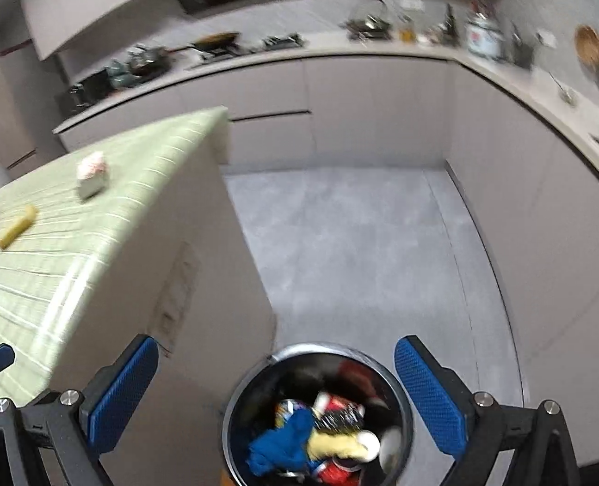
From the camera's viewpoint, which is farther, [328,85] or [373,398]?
[328,85]

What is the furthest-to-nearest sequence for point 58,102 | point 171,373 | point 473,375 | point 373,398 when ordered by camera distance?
point 58,102 → point 473,375 → point 171,373 → point 373,398

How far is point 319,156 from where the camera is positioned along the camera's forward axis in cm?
176.9

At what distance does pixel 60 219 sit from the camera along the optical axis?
32.7cm

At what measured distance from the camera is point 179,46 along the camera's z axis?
65.32 inches

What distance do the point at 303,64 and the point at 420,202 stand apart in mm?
994

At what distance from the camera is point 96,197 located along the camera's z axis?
0.343 m

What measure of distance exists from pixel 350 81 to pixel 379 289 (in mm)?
1099

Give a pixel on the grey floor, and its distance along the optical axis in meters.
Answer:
(365, 251), 1.326 meters

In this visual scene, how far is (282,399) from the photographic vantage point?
415mm

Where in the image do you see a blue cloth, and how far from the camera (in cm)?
(280, 443), 33.0 cm

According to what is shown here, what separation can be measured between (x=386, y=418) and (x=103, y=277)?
0.407 metres

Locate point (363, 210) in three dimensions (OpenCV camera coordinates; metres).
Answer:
(0.349, -0.176, 1.522)

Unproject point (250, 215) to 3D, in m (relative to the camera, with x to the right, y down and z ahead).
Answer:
(-0.279, -0.156, 1.610)

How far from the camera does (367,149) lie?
1.683 metres

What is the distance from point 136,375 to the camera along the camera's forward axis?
0.260ft

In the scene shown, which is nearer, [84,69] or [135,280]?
[135,280]

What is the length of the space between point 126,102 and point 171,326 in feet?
5.872

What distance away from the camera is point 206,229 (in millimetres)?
557

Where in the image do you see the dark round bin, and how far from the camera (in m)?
(319,434), 0.367 m
